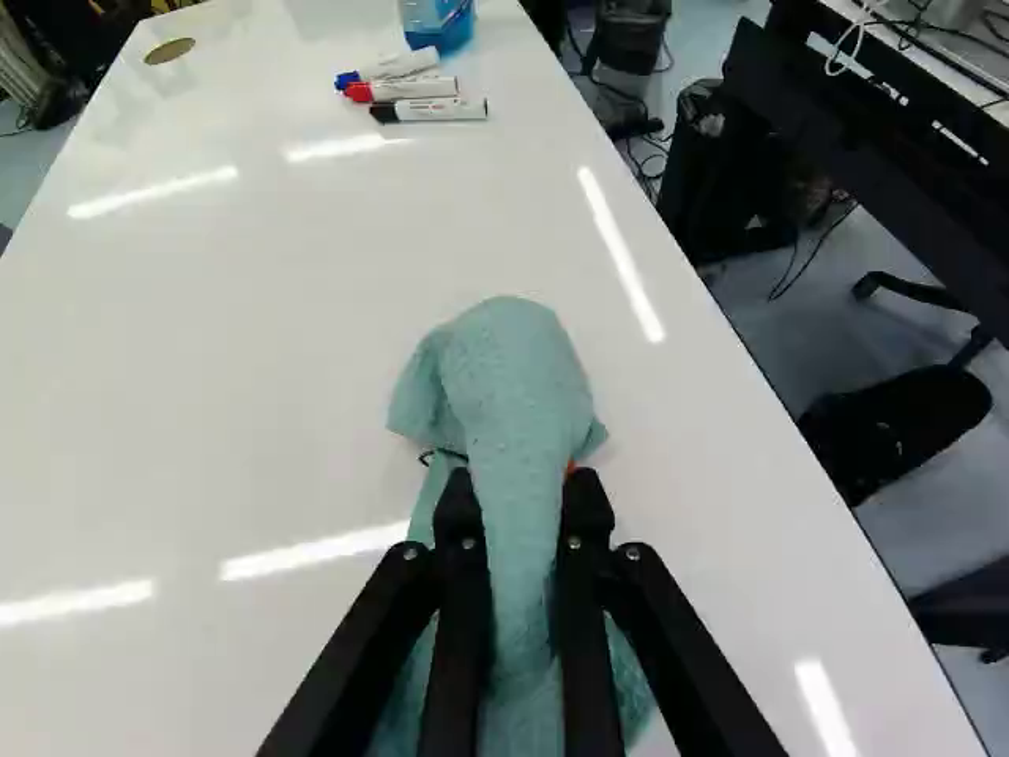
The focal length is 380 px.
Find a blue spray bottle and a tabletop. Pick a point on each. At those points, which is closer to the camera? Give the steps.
Blue spray bottle: at (437, 21), depth ≈ 41.0 cm
Tabletop: at (237, 363), depth ≈ 25.3 cm
Compare the depths: 25.3 < 41.0
Closer to the camera: tabletop
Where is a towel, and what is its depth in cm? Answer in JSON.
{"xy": [506, 380], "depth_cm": 14.8}
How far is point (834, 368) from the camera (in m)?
1.093
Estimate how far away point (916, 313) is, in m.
1.159
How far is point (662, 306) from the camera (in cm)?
26.3
